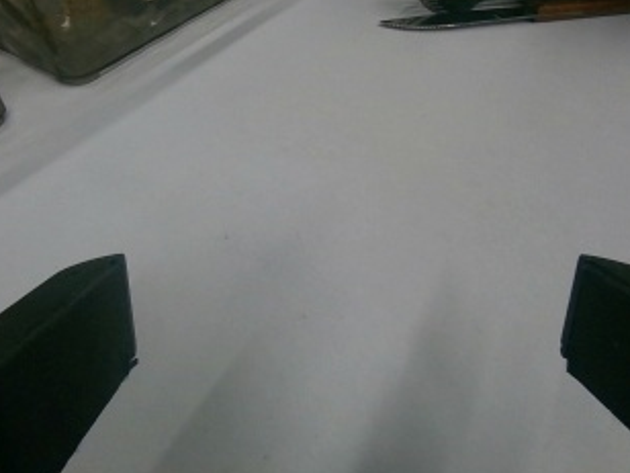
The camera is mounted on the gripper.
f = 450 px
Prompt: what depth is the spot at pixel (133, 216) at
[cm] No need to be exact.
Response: 16

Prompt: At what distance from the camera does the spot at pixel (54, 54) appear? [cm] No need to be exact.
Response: 18

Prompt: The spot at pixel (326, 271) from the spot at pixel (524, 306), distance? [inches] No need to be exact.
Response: 3

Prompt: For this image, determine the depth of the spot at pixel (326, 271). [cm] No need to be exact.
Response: 15

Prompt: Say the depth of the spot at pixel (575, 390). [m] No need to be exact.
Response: 0.13

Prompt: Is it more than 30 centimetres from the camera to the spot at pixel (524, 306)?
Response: no

